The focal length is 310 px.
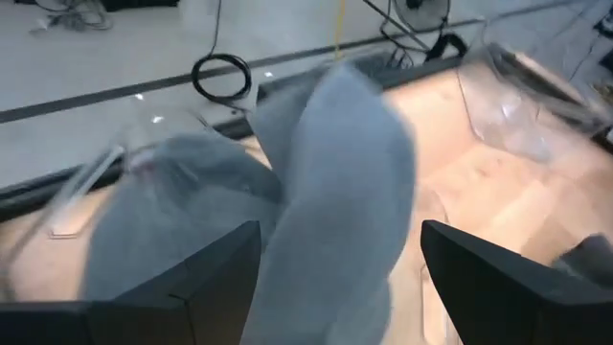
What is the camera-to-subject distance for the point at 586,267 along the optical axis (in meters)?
0.359

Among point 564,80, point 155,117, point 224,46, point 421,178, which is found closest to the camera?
point 421,178

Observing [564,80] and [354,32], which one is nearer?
[564,80]

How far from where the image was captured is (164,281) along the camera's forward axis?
2.59 inches

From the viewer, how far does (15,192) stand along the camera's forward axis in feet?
0.877

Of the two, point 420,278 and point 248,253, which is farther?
point 420,278

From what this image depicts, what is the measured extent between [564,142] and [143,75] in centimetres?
178.1

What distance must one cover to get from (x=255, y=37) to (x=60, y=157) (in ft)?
4.570

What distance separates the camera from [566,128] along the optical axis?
0.600 m

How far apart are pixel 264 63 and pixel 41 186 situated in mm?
1843

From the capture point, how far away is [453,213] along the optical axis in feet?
1.295

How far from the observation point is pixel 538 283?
61 mm

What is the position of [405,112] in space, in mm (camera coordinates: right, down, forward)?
(156, -103, 501)

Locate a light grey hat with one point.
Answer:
(334, 182)

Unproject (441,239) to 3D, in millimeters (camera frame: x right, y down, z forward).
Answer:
(39, 19, 92)

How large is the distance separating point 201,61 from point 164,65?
1.289 ft

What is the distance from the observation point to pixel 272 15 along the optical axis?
2.367 m

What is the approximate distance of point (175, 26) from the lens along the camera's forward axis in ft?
6.384
